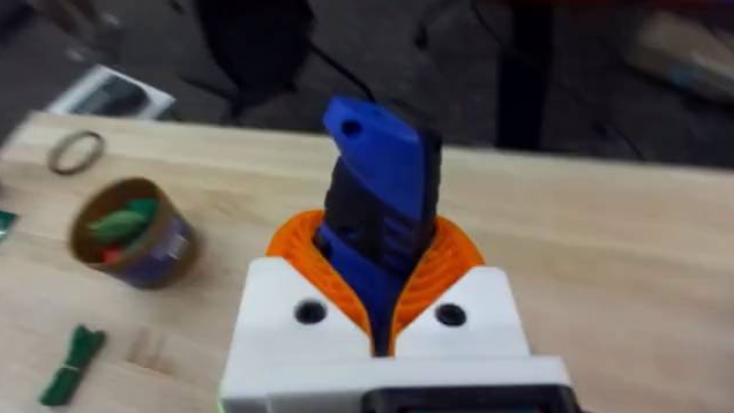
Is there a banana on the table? No, there is no banana on the table.
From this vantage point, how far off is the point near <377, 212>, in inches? roughly 5.8 in
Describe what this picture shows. A white gripper with orange ribbed fingers holds a blue and black object over a light wooden table, with a small container of colorful items and a green bundle off to the left.
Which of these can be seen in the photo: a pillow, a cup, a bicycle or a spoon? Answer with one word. Cup
